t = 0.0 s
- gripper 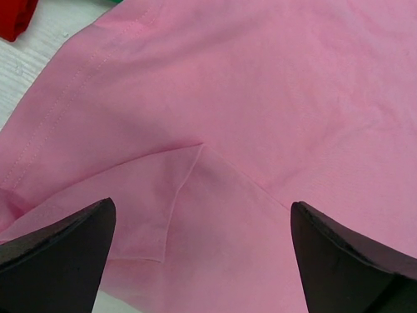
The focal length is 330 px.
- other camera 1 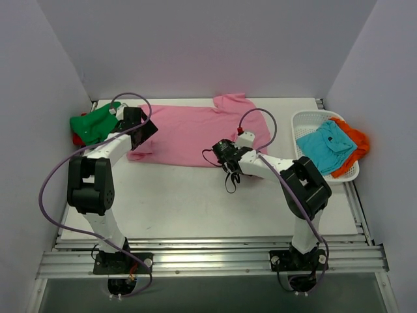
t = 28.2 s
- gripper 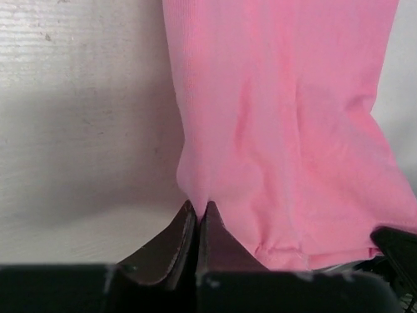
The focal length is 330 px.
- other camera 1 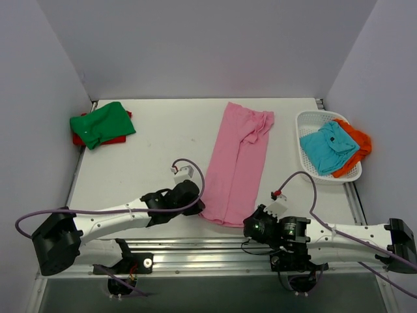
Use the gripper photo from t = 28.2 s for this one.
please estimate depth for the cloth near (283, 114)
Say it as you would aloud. Twenty-two centimetres
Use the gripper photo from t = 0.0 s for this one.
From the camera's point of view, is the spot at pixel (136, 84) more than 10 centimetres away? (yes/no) Yes
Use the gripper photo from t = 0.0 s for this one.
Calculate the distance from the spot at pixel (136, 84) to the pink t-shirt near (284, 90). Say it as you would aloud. Eleven centimetres
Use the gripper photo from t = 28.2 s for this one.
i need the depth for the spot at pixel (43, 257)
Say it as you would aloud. Nineteen centimetres
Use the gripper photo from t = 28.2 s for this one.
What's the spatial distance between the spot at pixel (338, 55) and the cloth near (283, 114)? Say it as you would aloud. Seven centimetres
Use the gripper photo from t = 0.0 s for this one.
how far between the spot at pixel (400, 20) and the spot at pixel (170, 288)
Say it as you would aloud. Twenty-eight centimetres
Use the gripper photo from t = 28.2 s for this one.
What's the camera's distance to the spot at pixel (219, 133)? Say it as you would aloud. Twenty centimetres
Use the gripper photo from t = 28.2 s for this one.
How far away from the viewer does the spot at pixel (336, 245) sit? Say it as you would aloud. Twenty-three centimetres
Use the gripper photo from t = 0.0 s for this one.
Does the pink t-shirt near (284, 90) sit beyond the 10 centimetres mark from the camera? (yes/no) Yes
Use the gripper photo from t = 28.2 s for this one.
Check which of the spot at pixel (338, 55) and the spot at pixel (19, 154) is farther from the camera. The spot at pixel (338, 55)
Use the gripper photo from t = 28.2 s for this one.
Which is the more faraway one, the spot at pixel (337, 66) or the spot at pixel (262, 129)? The spot at pixel (337, 66)
